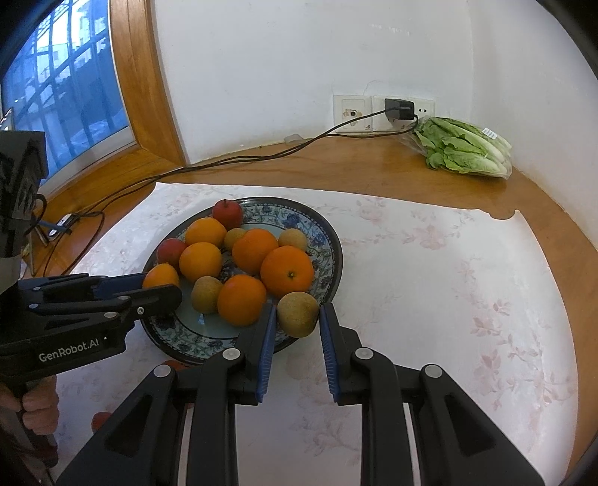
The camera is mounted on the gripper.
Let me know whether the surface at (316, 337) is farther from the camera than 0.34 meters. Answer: No.
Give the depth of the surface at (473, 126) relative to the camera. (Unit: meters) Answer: Around 0.295 meters.
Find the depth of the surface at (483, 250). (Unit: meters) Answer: Around 0.174 meters.
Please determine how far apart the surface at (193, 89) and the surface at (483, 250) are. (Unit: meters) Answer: Around 0.527 meters.
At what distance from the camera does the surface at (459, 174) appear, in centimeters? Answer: Around 30.4 centimeters.
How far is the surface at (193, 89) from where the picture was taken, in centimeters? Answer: Around 33.5 centimeters.
